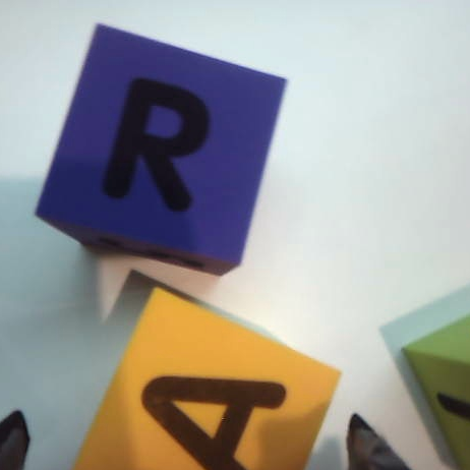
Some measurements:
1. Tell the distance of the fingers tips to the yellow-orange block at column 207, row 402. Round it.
The yellow-orange block at column 207, row 402 is 0.01 metres away.
